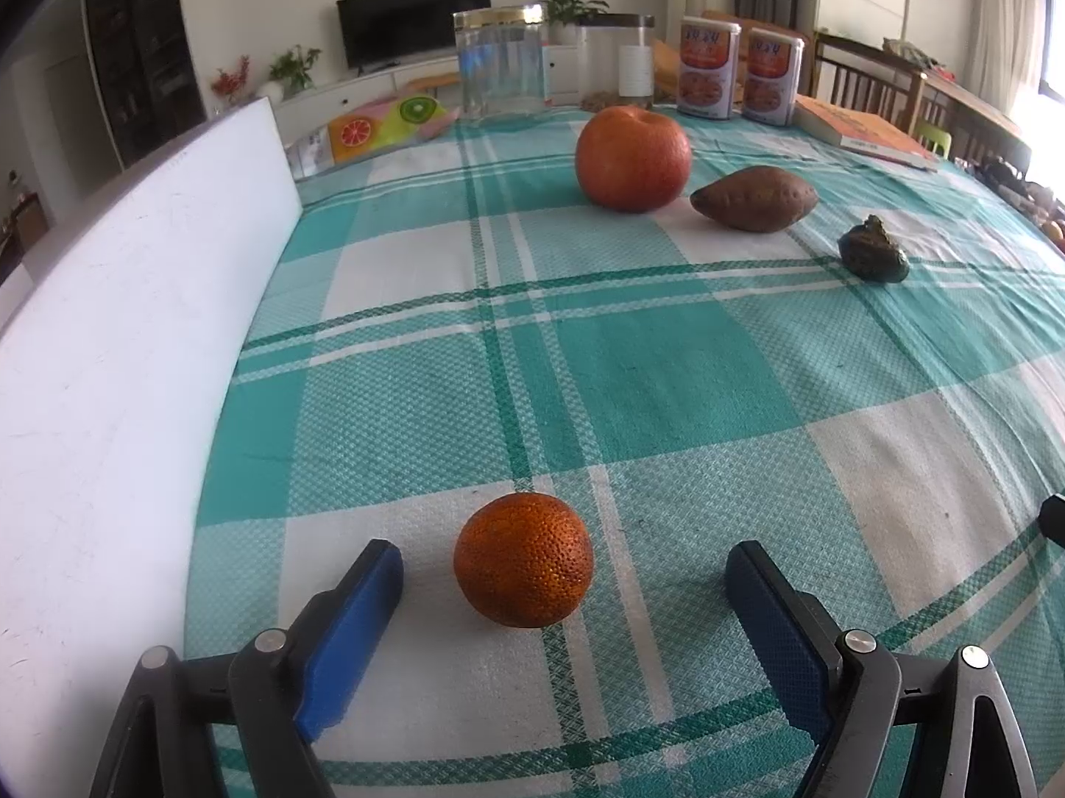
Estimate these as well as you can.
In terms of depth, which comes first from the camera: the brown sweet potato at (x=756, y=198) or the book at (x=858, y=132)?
brown sweet potato
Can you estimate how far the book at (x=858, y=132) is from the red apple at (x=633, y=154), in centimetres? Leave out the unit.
40.7
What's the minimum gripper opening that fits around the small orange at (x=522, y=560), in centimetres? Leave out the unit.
3.1
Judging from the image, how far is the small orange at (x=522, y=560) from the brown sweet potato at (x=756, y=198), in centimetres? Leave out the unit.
21.8
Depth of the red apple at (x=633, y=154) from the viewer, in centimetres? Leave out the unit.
20.7
